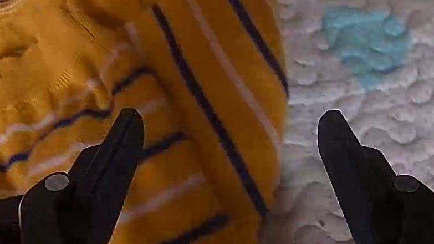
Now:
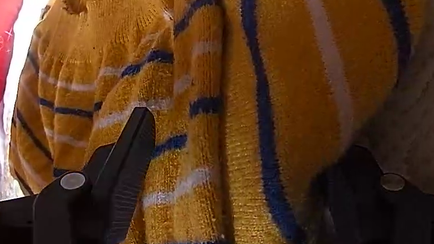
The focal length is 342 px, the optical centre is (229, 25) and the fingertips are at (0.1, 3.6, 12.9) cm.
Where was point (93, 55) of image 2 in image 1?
out of view
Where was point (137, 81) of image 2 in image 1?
[72, 132]
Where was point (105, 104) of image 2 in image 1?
[35, 152]
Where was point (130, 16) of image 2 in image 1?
[35, 80]
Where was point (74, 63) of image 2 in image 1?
out of view
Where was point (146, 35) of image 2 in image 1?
[63, 97]
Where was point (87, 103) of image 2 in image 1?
out of view
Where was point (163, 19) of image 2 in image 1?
[82, 85]
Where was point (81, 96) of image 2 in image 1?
out of view
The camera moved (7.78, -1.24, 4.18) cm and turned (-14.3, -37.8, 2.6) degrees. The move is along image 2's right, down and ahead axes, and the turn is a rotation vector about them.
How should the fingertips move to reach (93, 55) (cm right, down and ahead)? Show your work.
In image 1: out of view, so can't triangulate
Estimated depth ~ 20.2 cm
Right of the camera ~ -8.6 cm
Down from the camera ~ 1.8 cm
Offset = (right, down, depth) - fingertips = (-8.6, 1.8, 20.2) - (0.1, 3.6, 12.9) = (-8.7, -1.8, 7.3) cm
Between the fingers? no
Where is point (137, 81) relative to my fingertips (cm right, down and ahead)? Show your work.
In image 1: (72, 132)
Lens distortion: too large to triangulate
Estimated depth ~ 13.8 cm
Right of the camera ~ -3.9 cm
Down from the camera ~ 2.3 cm
Offset = (right, down, depth) - fingertips = (-3.9, 2.3, 13.8) - (0.1, 3.6, 12.9) = (-4.0, -1.3, 0.9) cm
Between the fingers? maybe
